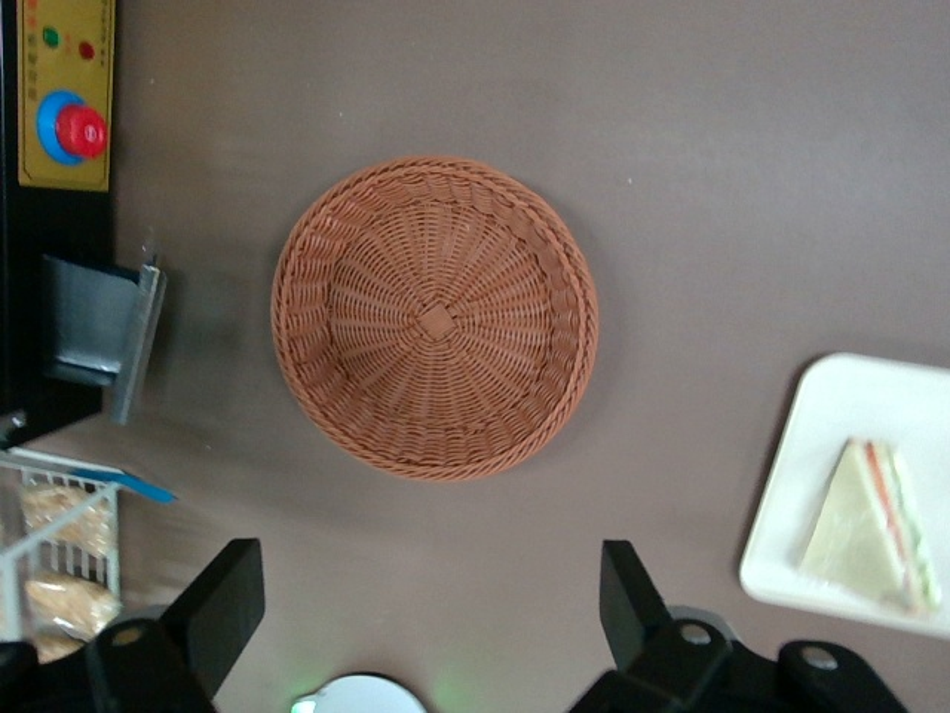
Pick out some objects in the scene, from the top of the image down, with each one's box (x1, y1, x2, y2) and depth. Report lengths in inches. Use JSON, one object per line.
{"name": "black machine", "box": [0, 0, 165, 449], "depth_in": 20.4}
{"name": "round brown wicker basket", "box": [272, 157, 598, 481], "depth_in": 21.5}
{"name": "white square plate", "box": [741, 354, 950, 639], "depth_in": 21.1}
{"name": "white wire basket", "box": [0, 449, 123, 642], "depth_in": 27.2}
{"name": "plastic-wrapped bread", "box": [21, 483, 116, 557], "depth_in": 25.3}
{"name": "plastic-wrapped bread", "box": [25, 572, 120, 640], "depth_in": 26.9}

